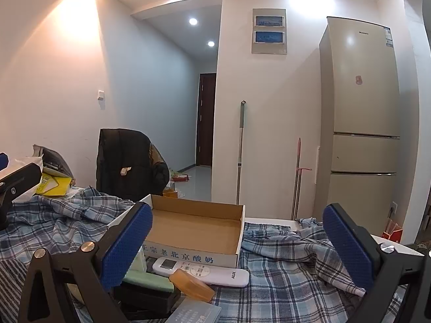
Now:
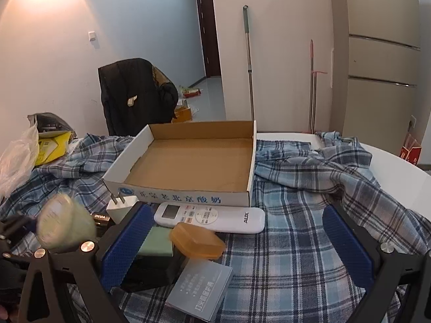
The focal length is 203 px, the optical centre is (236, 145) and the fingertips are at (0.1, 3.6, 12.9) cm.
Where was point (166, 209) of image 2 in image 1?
[164, 262]
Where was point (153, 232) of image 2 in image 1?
[152, 274]
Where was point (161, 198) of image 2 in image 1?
[160, 254]
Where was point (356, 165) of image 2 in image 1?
[327, 239]
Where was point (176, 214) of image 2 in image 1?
[173, 267]
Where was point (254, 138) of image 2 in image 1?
[243, 219]
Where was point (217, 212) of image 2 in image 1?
[209, 269]
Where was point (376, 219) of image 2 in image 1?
[344, 276]
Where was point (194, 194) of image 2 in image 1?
[191, 252]
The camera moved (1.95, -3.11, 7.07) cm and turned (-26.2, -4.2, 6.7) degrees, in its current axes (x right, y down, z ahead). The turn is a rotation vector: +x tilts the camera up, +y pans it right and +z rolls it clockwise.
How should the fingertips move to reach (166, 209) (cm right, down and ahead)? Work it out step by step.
Same point in image 1: (164, 262)
Lens distortion: too large to triangulate
Depth by eye ≈ 25.4 cm
Right of the camera ≈ -9.4 cm
Down from the camera ≈ 8.7 cm
From the fingertips = (right, down, depth) − fingertips = (-9.4, 8.7, 25.4) − (0.1, 3.6, 12.9) = (-9.5, 5.1, 12.5) cm
Would the fingertips close on that exact spot? no
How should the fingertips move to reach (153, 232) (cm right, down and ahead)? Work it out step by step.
Same point in image 1: (152, 274)
Lens distortion: too large to triangulate
Depth by eye ≈ 19.4 cm
Right of the camera ≈ -9.1 cm
Down from the camera ≈ 9.6 cm
From the fingertips = (right, down, depth) − fingertips = (-9.1, 9.6, 19.4) − (0.1, 3.6, 12.9) = (-9.2, 6.0, 6.5) cm
Would the fingertips close on that exact spot? no
